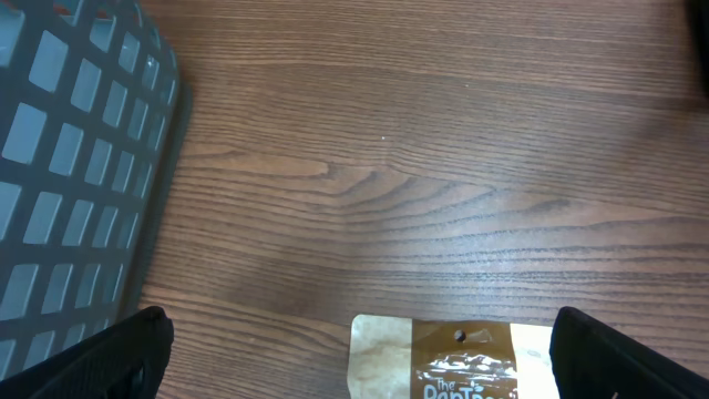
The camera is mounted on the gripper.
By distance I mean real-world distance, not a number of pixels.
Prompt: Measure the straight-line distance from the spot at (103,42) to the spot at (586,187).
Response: 329 mm

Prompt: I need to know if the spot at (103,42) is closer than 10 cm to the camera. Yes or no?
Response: No

